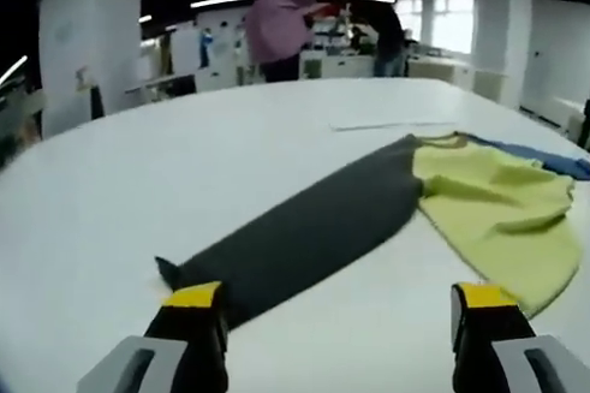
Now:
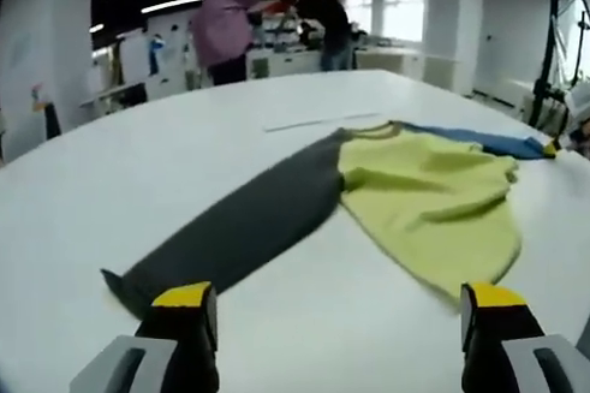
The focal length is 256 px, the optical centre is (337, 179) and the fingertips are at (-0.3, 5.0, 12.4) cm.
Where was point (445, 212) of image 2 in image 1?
[516, 224]
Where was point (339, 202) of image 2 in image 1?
[417, 207]
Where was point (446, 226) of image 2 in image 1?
[516, 238]
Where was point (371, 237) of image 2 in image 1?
[450, 243]
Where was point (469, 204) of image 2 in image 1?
[537, 219]
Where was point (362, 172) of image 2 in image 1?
[440, 180]
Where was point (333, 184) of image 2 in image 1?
[412, 189]
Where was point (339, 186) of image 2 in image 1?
[418, 192]
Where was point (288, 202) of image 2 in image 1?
[367, 203]
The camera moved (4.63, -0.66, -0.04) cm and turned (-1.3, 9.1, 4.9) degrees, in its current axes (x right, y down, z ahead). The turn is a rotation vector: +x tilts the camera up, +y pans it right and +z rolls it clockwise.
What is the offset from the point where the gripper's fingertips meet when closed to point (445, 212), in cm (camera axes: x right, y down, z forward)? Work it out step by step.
Match in image 1: (516, 224)
Lens distortion: too large to triangulate
Depth by eye: about 27.3 cm
Right of the camera: about 12.3 cm
Down from the camera: about 3.7 cm
From the fingertips = (right, down, depth) - fingertips = (12.3, 3.7, 27.3) - (-0.3, 5.0, 12.4) = (12.6, -1.3, 14.9) cm
Would closing now pinch that exact spot? no
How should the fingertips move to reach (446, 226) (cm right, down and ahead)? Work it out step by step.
Match in image 1: (516, 238)
Lens distortion: too large to triangulate
Depth by eye: about 26.2 cm
Right of the camera: about 12.0 cm
Down from the camera: about 5.2 cm
From the fingertips = (right, down, depth) - fingertips = (12.0, 5.2, 26.2) - (-0.3, 5.0, 12.4) = (12.3, 0.2, 13.8) cm
Would closing now pinch that exact spot? no
